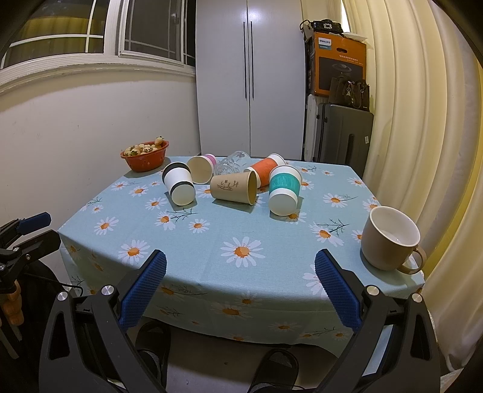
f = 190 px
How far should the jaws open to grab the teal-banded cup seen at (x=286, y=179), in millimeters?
58 millimeters
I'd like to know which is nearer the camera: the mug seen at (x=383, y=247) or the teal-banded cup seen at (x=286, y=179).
The mug
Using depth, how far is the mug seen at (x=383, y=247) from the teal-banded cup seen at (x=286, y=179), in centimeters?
22.0 centimeters
